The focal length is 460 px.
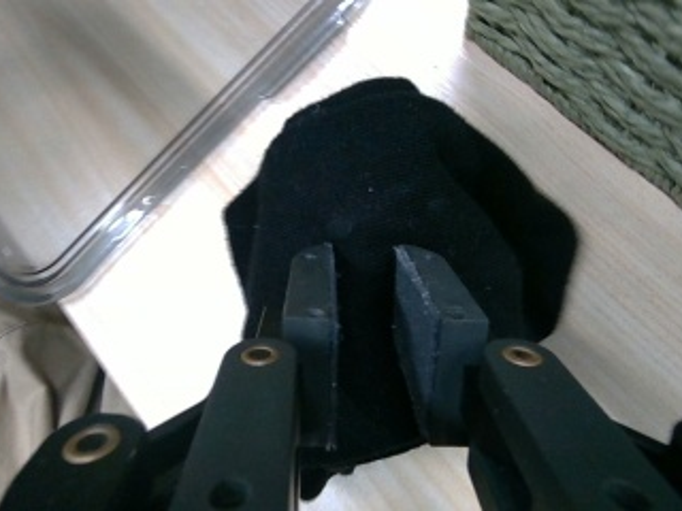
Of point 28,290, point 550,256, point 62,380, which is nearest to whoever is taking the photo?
point 550,256

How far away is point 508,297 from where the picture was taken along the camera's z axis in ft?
0.338

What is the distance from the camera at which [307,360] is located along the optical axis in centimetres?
7.5

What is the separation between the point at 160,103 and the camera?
179 mm

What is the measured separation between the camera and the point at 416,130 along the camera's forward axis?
10.6 cm

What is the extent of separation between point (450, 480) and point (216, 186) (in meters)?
0.128

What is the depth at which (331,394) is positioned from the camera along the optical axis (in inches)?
2.97

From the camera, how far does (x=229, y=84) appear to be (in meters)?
0.175

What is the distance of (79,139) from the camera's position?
7.16 inches

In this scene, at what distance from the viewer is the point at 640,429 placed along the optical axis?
0.456ft

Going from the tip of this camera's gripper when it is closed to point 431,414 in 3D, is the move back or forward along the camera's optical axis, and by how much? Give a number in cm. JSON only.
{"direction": "back", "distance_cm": 3.3}

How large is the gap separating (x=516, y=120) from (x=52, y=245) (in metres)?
0.178

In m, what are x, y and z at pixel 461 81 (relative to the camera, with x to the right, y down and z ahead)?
(0.042, -0.060, 0.162)

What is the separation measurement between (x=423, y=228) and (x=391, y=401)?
0.038 m

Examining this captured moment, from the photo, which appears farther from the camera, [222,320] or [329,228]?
[222,320]

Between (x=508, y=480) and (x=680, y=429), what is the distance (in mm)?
23

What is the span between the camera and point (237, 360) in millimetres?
68

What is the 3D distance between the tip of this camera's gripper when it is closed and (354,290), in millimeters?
11

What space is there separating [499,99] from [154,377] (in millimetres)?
155

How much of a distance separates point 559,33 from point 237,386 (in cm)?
12.4

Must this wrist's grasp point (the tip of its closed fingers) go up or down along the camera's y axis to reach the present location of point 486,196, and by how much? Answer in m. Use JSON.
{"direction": "up", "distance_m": 0.024}

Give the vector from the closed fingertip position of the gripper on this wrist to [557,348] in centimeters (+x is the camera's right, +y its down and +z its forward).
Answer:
(6.2, 2.0, 3.3)

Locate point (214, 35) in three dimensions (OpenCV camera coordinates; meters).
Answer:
(-0.050, -0.087, 0.179)

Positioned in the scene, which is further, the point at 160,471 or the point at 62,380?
the point at 62,380

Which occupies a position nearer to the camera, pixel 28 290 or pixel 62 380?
pixel 28 290

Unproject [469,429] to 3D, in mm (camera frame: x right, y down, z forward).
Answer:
(21, 29, 78)

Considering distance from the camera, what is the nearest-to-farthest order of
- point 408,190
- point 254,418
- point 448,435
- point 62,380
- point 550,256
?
1. point 254,418
2. point 448,435
3. point 408,190
4. point 550,256
5. point 62,380
